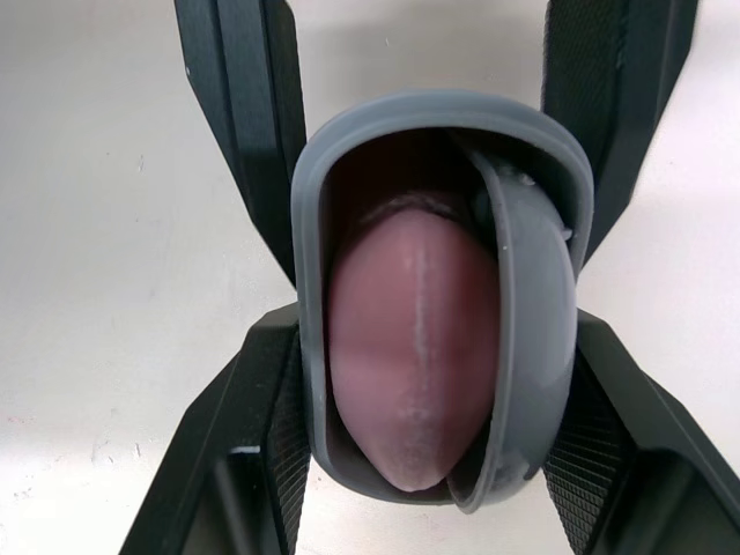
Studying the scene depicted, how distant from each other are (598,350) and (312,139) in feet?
0.172

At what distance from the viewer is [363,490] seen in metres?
0.074

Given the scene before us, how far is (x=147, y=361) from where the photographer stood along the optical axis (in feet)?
0.495

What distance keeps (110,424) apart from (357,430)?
0.414 feet

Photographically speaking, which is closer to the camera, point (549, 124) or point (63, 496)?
point (549, 124)

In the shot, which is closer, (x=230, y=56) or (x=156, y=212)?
(x=230, y=56)

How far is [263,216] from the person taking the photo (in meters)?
0.069

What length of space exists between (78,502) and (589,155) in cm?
18.3

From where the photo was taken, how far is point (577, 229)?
0.065m

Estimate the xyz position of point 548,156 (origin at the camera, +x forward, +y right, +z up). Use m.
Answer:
(0.063, 0.025, 0.017)

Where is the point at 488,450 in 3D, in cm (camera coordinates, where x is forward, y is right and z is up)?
(6.0, 1.6, -2.3)

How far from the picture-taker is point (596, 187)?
65 mm

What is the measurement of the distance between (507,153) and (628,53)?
2.2 centimetres

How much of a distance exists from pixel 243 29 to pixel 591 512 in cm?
8.3

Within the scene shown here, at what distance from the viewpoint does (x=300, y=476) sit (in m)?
0.068

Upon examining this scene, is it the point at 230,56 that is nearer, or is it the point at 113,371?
the point at 230,56

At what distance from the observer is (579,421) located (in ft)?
0.213

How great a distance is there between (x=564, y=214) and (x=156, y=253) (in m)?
0.133

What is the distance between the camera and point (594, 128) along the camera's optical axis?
0.067 m

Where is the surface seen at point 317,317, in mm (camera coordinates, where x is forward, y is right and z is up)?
(63, -7, -5)

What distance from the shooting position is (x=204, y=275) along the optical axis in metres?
0.151
